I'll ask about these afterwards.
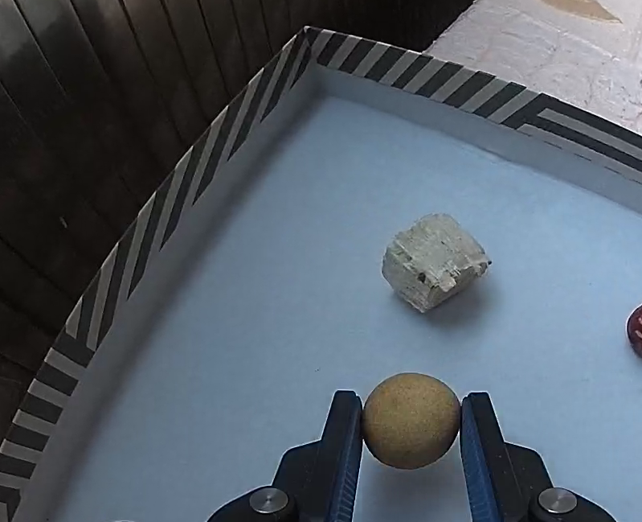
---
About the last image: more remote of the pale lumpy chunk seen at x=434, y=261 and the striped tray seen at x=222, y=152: the striped tray
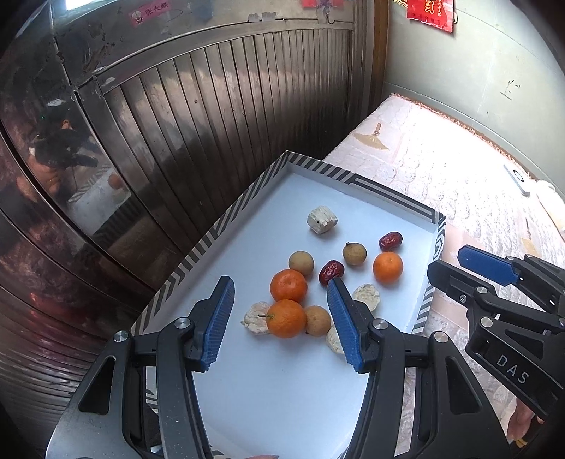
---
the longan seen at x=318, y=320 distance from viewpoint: 17 cm
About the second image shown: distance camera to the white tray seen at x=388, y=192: 23 cm
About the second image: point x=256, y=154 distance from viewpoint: 36 cm
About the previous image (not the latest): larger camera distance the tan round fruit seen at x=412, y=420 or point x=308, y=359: point x=308, y=359
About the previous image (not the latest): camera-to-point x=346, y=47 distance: 18 cm
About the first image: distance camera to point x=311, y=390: 15 cm
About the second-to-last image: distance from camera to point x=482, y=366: 15 cm
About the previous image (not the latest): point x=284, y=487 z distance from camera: 9 cm
